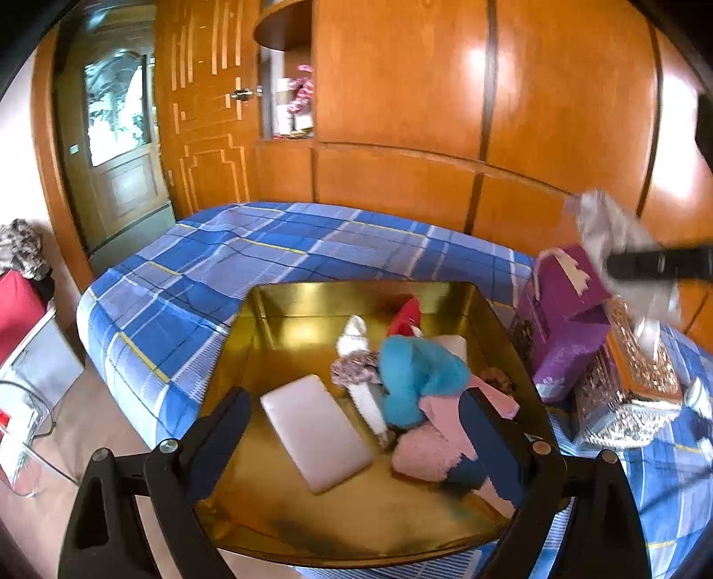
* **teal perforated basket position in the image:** not in this picture
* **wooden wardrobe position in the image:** [446, 89]
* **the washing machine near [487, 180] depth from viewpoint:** not found
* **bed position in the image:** [268, 241]
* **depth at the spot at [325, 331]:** 32.7 centimetres
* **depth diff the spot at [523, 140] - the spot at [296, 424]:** 17.3 centimetres
